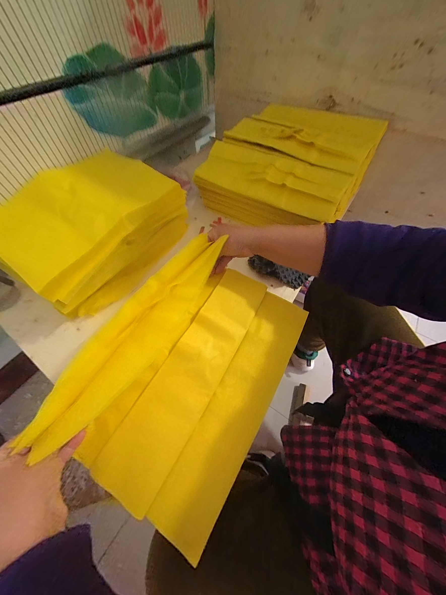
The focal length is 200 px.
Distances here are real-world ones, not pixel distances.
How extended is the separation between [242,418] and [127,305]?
9.21 inches

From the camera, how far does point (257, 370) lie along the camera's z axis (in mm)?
306

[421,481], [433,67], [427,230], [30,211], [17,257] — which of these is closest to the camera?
[421,481]

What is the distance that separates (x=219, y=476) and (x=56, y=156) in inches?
28.51

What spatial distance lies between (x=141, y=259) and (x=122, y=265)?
2.09 inches

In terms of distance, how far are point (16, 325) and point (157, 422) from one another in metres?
0.421

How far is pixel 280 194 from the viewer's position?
0.461 meters

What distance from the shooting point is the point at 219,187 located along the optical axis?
508mm

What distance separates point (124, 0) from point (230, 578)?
3.559 ft

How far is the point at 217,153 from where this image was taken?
53.2 centimetres

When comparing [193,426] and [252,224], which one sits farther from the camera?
[252,224]

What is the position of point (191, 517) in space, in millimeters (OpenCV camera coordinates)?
(-38, 260, 231)

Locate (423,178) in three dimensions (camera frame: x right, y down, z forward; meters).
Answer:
(0.634, -0.376, 0.618)

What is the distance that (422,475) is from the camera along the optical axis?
0.142 metres

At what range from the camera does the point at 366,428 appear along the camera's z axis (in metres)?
0.190

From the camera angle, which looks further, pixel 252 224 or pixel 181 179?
pixel 181 179

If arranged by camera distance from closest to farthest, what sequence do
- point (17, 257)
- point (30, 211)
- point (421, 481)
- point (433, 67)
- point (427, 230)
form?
point (421, 481) → point (427, 230) → point (17, 257) → point (30, 211) → point (433, 67)

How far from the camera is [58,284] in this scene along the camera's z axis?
1.108 feet

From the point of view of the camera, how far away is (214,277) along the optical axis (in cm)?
39.1

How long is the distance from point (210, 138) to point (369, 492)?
119.7 centimetres

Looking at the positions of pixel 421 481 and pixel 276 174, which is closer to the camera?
pixel 421 481

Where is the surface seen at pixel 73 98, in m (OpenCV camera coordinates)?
(-0.343, -0.457, 0.449)

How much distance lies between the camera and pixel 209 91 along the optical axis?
75.5cm
